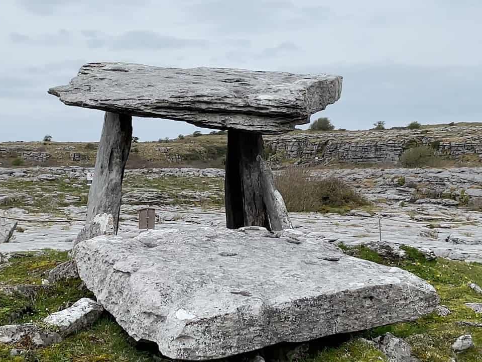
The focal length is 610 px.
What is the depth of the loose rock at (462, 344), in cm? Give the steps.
Endpoints: (451, 346), (473, 340)
Actual size ≈ 23.8 cm
Apparent size = √((473 − 451)² + (346 − 340)²) = 23 px
Distance from the camera = focal length × actual size ÷ apparent size = 610 × 23.8 ÷ 23 = 631.2 cm
